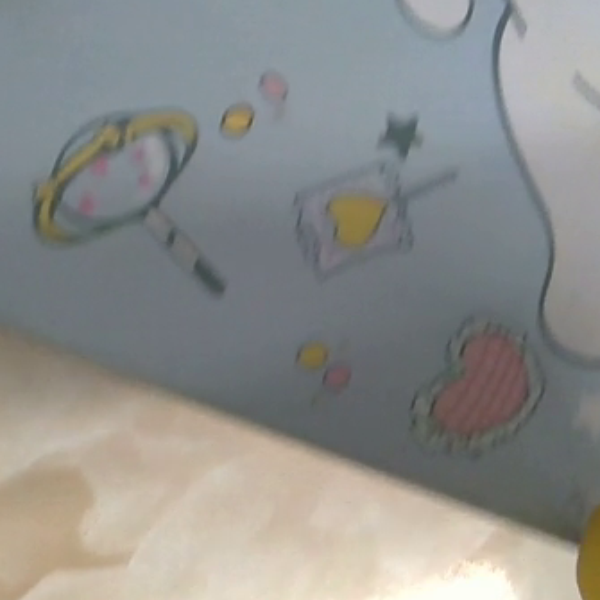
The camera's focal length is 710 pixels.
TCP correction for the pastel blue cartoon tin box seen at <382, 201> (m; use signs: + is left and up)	(-0.019, +0.042)
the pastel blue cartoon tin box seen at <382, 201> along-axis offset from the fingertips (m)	0.015
